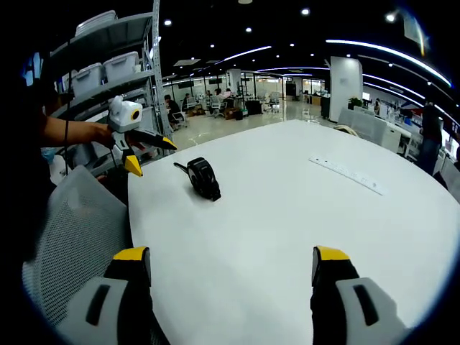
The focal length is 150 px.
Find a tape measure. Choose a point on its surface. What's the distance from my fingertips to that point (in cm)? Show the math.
Where the fingertips would meet: pixel (237, 246), depth ≈ 12.5 cm
Tape measure: pixel (203, 177), depth ≈ 34.2 cm
Ahead = object depth − fingertip depth = 34.2 − 12.5 = 21.7 cm
Right of the fingertips ≈ -7.1 cm
Down from the fingertips ≈ -6.0 cm
Total distance = √(ahead² + right² + down²) = √(21.7² + (-7.1)² + (-6.0)²) = 23.6 cm
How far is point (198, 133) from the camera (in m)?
3.60
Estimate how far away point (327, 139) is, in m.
0.67
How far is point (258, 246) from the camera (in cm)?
24.2
